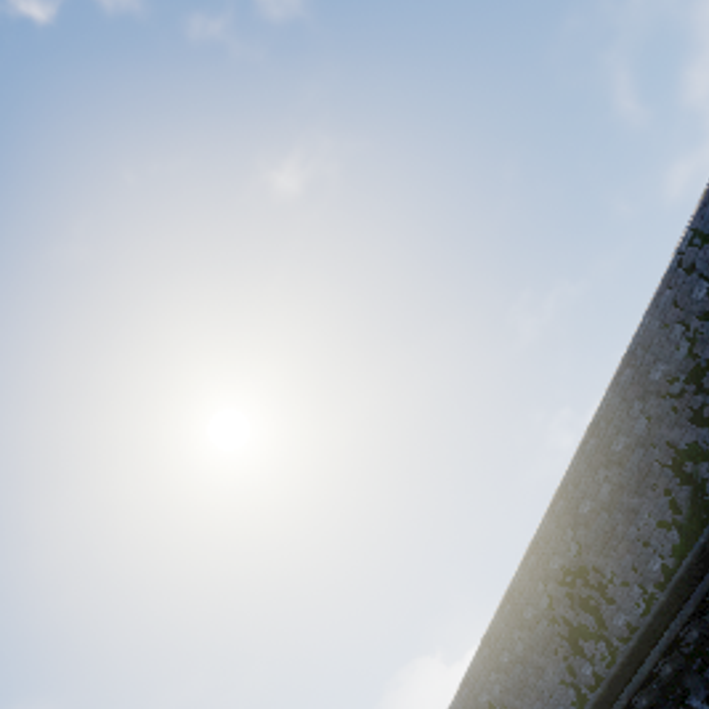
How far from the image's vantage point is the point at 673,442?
15111 millimetres

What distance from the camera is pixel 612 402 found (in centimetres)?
1581

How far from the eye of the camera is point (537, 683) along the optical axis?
18.4 meters

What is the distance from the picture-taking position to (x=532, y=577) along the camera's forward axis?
58.9 feet

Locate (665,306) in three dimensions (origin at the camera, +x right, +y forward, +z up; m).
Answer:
(4.52, 14.77, 0.62)

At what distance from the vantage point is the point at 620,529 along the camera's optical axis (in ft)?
53.1

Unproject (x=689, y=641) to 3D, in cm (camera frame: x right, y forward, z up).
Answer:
(539, 1577, -499)

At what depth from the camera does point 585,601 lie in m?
17.1

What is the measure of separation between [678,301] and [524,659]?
327 inches

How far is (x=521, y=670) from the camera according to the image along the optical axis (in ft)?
61.4

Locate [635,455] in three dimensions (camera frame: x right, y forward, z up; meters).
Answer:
(4.44, 15.67, -1.82)

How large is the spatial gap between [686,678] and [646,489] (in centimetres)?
358

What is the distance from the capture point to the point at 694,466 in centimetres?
1493

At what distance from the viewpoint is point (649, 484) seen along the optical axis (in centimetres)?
1558
